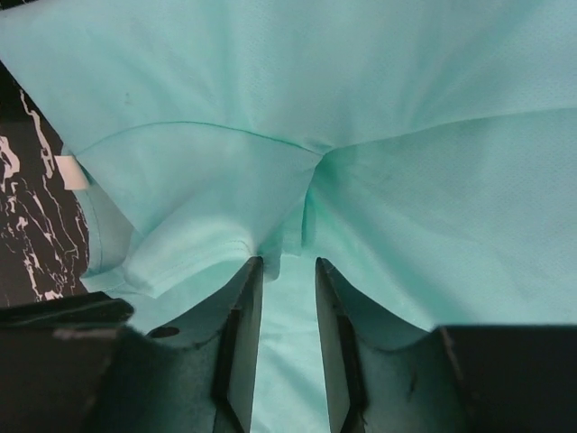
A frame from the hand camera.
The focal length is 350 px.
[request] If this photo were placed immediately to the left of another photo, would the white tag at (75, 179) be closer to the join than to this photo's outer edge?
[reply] no
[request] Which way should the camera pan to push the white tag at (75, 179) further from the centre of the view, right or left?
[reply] right
